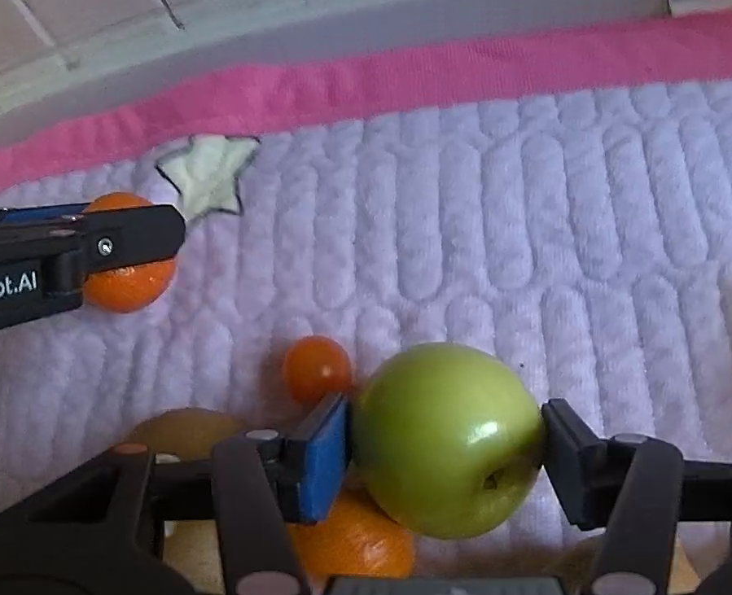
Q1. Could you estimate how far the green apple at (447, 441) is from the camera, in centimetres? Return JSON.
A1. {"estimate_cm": 11.3}

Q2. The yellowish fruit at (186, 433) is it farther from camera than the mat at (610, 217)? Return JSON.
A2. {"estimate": false}

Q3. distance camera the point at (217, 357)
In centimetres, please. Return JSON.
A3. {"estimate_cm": 21.3}

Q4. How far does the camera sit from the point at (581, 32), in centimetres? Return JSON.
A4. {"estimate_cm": 23.6}

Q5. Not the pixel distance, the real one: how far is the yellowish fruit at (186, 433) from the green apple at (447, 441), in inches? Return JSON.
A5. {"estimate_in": 3.3}

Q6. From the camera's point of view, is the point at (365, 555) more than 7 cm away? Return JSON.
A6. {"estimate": true}

